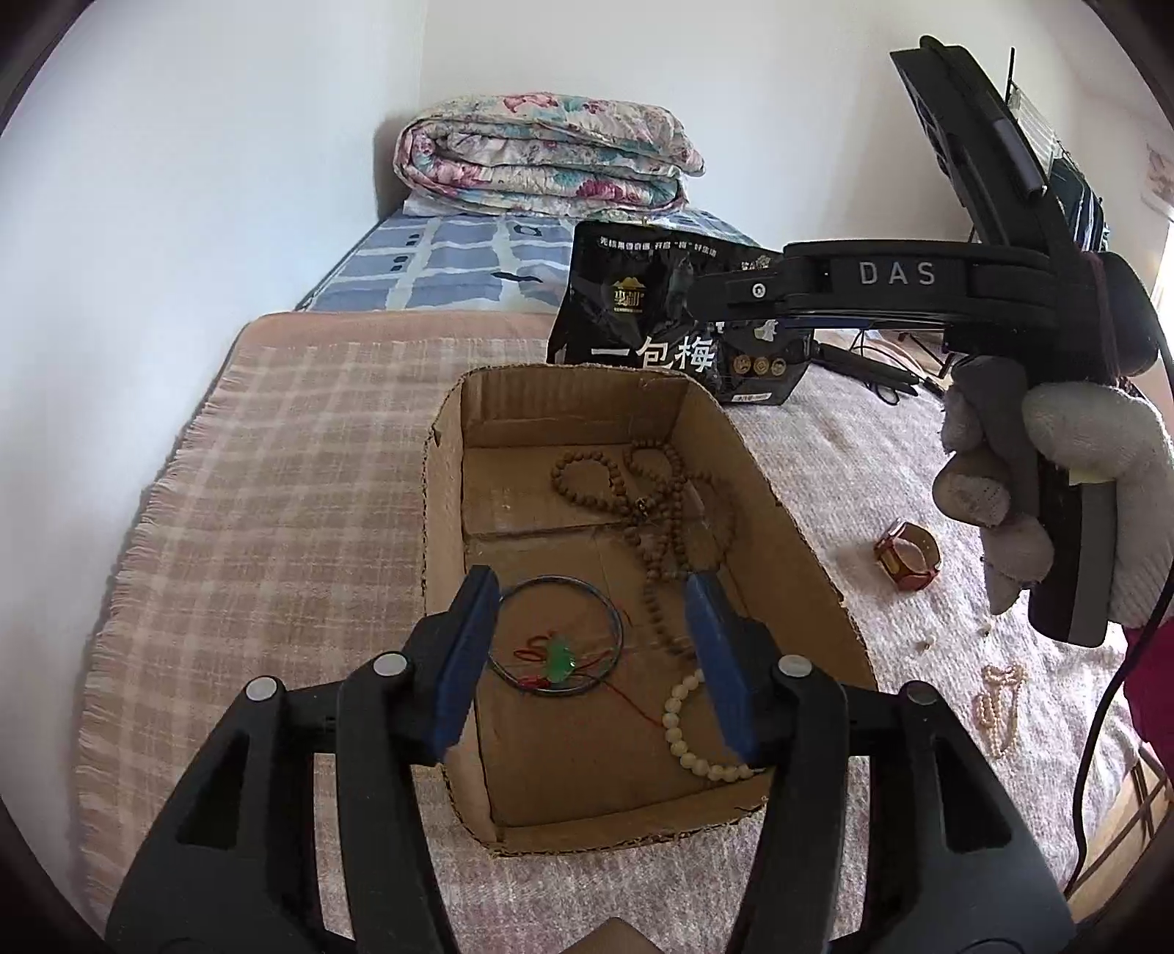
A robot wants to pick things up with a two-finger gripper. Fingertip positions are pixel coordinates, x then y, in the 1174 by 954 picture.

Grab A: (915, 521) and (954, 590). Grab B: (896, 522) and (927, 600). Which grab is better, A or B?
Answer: B

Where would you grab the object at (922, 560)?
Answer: [[875, 525], [937, 593]]

